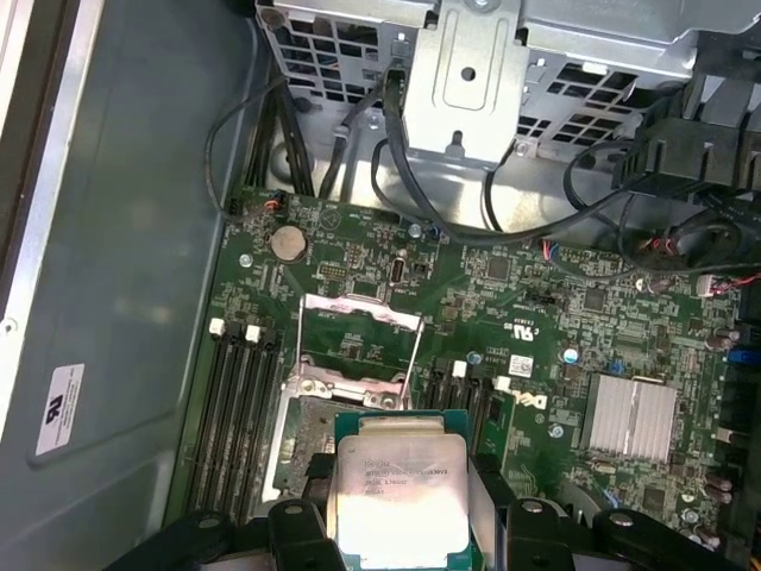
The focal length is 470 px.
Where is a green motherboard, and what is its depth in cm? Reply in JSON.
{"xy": [527, 344], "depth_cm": 27.2}
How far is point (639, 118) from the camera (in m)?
0.240
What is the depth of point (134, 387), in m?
0.213
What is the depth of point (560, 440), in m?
0.268
